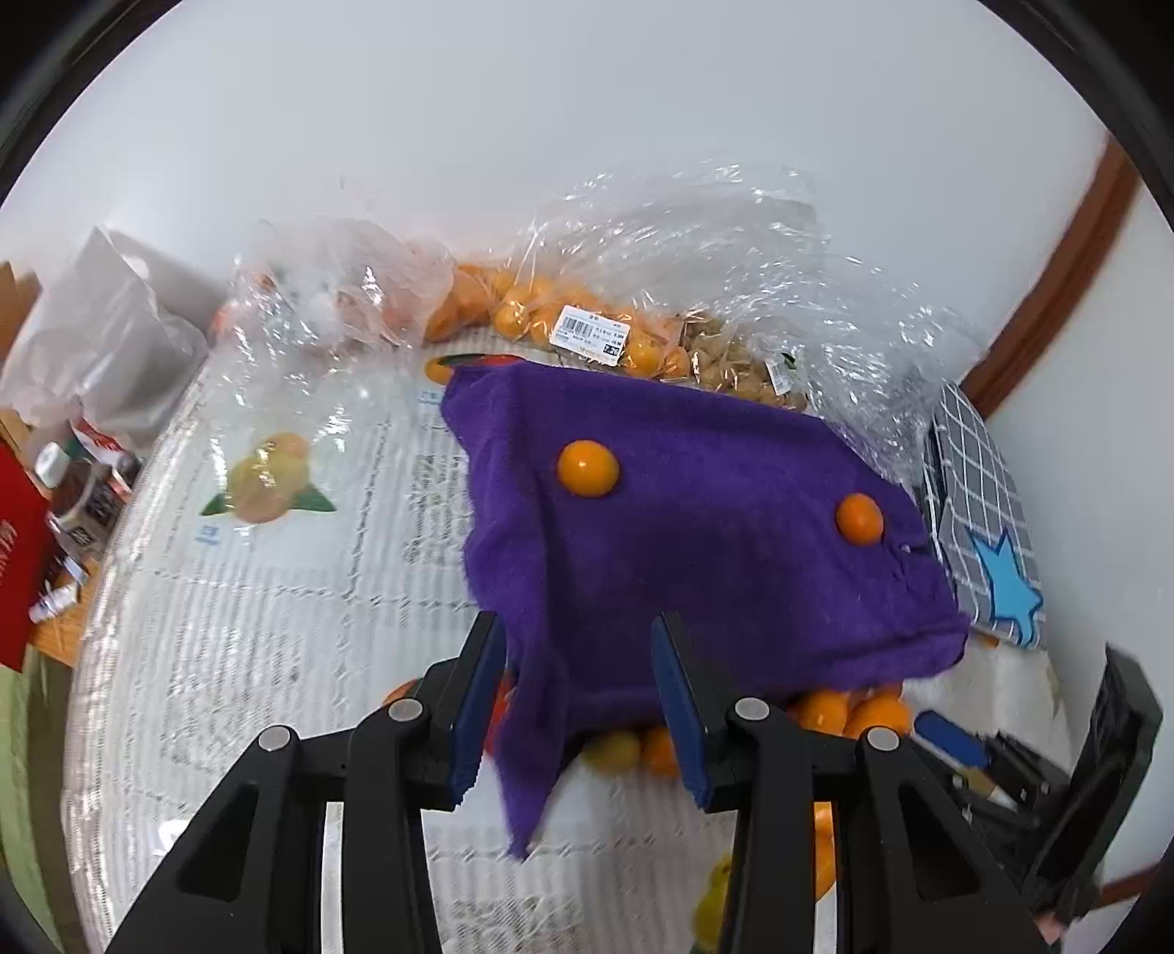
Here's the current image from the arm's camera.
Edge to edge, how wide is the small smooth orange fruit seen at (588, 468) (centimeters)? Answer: ~3.5 centimeters
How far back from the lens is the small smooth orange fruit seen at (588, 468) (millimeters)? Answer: ~248 millimeters
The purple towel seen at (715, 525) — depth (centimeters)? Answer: ~28.1 centimeters
